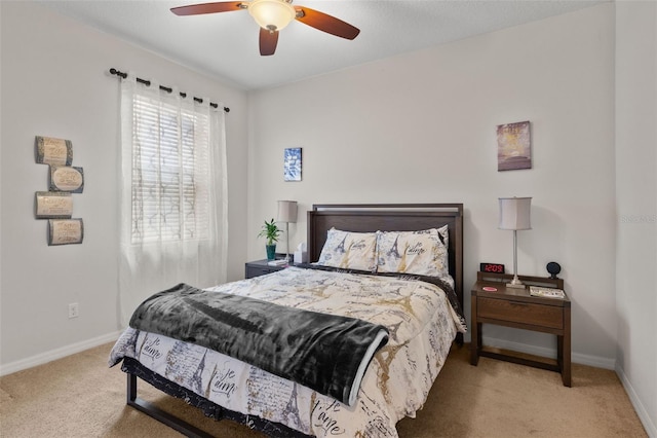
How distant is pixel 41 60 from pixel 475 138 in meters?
3.59

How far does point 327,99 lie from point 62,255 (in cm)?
292

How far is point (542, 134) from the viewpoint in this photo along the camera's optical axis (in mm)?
2764

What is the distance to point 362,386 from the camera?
51.8 inches

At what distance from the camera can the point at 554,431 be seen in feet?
6.03

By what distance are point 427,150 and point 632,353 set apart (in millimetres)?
2100

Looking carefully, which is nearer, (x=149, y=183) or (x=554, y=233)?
(x=554, y=233)

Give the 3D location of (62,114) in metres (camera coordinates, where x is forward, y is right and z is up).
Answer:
(2.75, -2.15, 0.84)

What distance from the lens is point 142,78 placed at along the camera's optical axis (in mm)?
3256

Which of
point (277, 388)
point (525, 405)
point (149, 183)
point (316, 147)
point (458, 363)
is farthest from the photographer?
point (316, 147)

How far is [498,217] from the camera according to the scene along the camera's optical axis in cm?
292

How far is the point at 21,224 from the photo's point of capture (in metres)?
2.54

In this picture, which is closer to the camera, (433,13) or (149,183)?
(433,13)

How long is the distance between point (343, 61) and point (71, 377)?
3.56 meters

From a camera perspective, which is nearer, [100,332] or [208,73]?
[100,332]

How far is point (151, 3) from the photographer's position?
8.38ft

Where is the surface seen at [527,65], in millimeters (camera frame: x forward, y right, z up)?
(2828, 1645, 1271)

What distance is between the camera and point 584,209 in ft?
8.62

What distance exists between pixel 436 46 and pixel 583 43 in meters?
1.14

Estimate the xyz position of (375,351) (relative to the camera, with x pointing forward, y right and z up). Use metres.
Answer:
(1.39, 0.19, -0.54)

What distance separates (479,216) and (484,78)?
1.21m

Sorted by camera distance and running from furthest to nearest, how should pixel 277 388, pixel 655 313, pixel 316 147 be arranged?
pixel 316 147 → pixel 655 313 → pixel 277 388

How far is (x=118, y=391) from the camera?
225 centimetres
